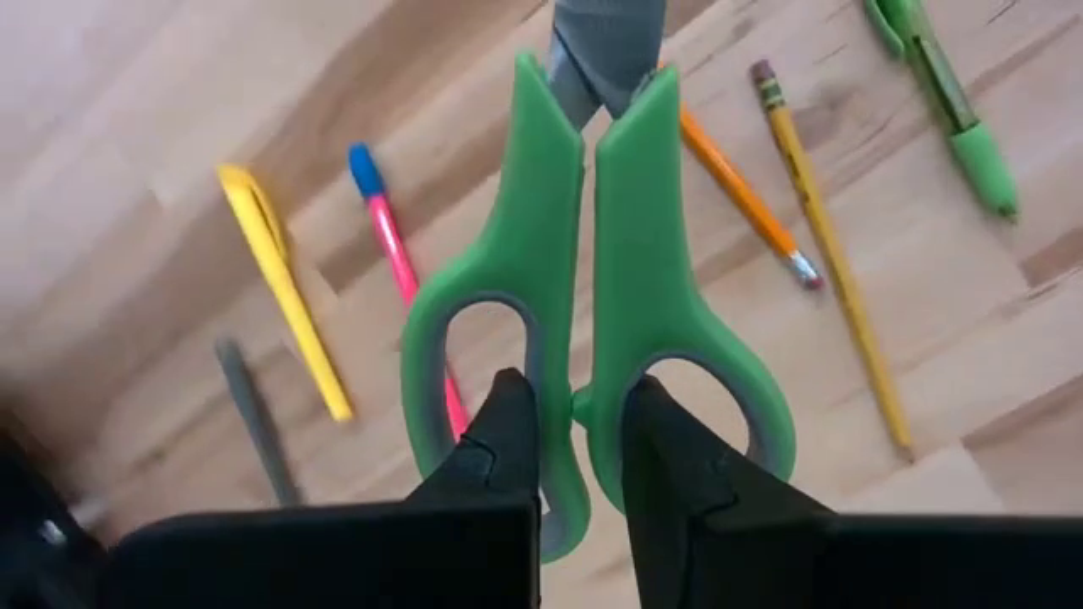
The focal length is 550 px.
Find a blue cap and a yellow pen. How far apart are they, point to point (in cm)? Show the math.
Blue cap: at (362, 166), depth ≈ 24.9 cm
Yellow pen: at (258, 219), depth ≈ 25.8 cm
Gap across the image ≈ 5.7 cm
Depth gap = 25.8 - 24.9 = 0.9 cm
Total distance = sqrt(gap across the image^2 + depth gap^2) = sqrt(5.7^2 + 0.9^2) = 5.8 cm
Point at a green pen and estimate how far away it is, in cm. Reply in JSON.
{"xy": [916, 48], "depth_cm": 21.6}
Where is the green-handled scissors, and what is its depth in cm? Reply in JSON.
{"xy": [655, 322], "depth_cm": 9.1}
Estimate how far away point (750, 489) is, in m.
0.063
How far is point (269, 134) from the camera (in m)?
0.257
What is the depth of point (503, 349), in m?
0.264
